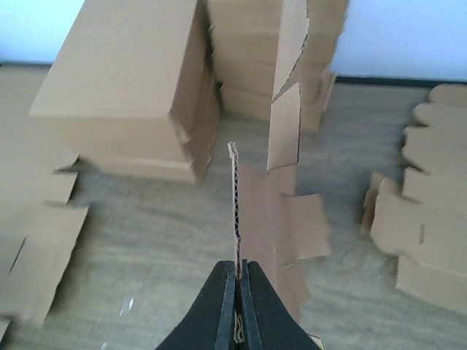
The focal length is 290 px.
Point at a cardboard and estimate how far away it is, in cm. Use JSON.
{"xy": [112, 112], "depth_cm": 33.3}
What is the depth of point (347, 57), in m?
0.533
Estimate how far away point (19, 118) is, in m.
0.593
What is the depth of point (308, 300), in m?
0.391
